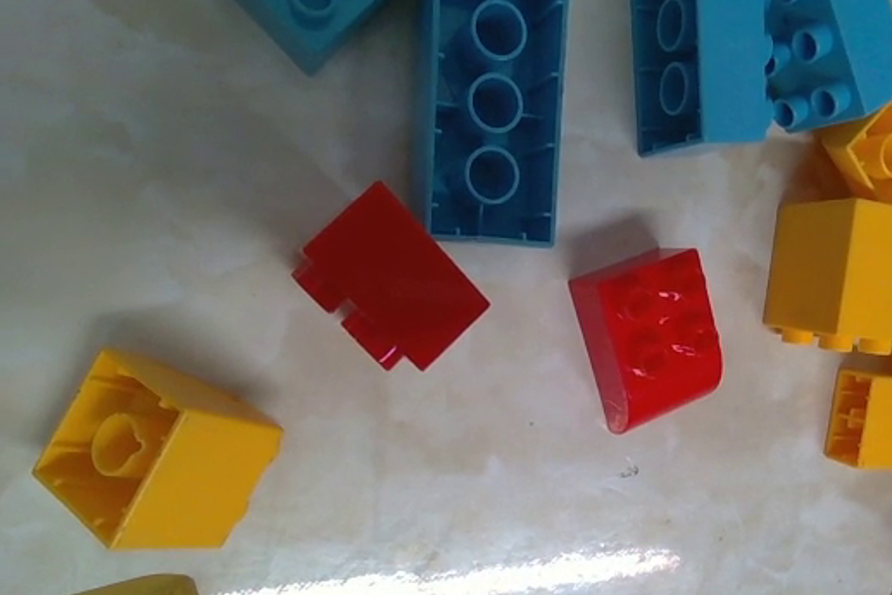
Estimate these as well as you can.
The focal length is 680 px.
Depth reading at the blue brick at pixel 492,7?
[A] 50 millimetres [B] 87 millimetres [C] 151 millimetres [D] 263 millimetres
[C] 151 millimetres
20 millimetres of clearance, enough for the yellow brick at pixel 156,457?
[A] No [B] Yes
[A] No
